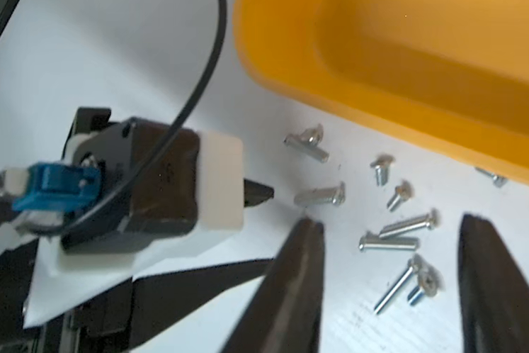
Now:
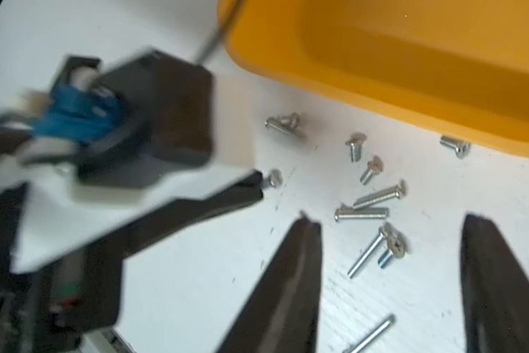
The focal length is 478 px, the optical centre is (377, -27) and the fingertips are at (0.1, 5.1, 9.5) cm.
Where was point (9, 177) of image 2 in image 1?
[10, 241]
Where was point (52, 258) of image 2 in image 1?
[52, 316]
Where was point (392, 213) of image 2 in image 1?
[423, 244]
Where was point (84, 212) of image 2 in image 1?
[72, 279]
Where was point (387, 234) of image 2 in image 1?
[418, 268]
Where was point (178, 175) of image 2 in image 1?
[165, 241]
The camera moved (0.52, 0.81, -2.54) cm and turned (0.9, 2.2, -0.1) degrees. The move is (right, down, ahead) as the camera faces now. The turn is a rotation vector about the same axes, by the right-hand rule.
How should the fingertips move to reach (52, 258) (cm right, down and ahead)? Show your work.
Match in image 1: (52, 316)
Lens distortion: small
Corrected for the turn = (52, 316) rotated by (-0.9, -2.2, 0.1) degrees = (20, 337)
Shift in y = 337 - 258 = 79 px
Pixels from centre = 337 - (-27) = 364 px
Depth = (focal length · move down - pixels from centre · move ahead) / shift = (478 · 0.81 - 364 · (-2.54)) / 79 = (387.18 - (-924.56)) / 79 = 1311.74 / 79 = 16.6 cm
Right of the camera ≈ -11.4 cm
Down from the camera ≈ 9.3 cm
Offset = (right, down, depth) - fingertips = (-11.4, 9.3, 16.6) - (0.1, 5.1, 9.5) = (-11.5, 4.2, 7.1) cm
Between the fingers? no
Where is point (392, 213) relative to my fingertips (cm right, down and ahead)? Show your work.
Match in image 1: (423, 244)
Lens distortion: small
Corrected for the turn = (423, 244) rotated by (-0.9, -2.2, 0.1) degrees = (404, 253)
Shift in y = 253 - 213 = 40 px
Pixels from centre = 253 - (-27) = 280 px
Depth = (focal length · move down - pixels from centre · move ahead) / shift = (478 · 0.81 - 280 · (-2.54)) / 40 = (387.18 - (-711.2)) / 40 = 1098.38 / 40 = 27.5 cm
Right of the camera ≈ 0.9 cm
Down from the camera ≈ 12.9 cm
Offset = (right, down, depth) - fingertips = (0.9, 12.9, 27.5) - (0.1, 5.1, 9.5) = (0.8, 7.8, 18.0) cm
Between the fingers? no
